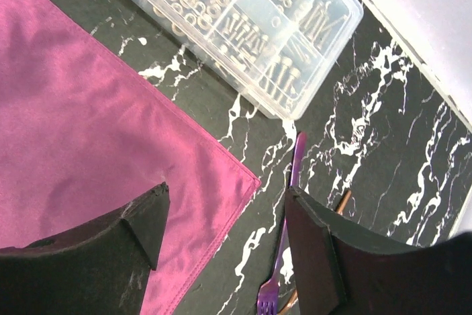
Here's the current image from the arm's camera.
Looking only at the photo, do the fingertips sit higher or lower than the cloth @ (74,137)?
lower
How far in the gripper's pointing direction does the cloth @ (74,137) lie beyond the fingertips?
7.2 centimetres
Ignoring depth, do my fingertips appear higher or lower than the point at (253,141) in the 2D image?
lower
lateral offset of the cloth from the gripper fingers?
left 11.7 centimetres
